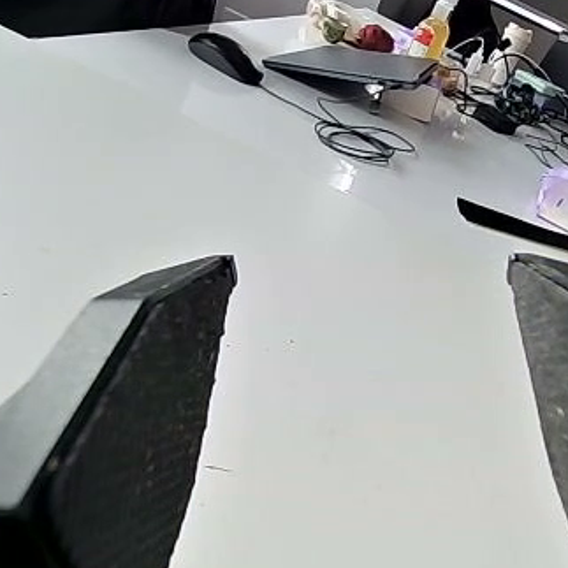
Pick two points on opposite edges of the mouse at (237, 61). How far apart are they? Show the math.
True span ≈ 10.1 cm
Opposite edges: (193, 36), (262, 75)
Span in the image = √((262 − 193)² + (75 − 36)²) = 79 px
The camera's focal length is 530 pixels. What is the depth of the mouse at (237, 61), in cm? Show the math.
Depth = focal length × true span / span in the image = 530 × 10.1 / 79 = 67.8 cm
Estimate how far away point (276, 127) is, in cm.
61.1
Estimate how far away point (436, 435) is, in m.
0.304
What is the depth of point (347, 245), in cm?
44.6
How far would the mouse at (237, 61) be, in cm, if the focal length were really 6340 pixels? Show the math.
Depth = focal length × true span / span in the image = 6340 × 10.1 / 79 = 810.6 cm
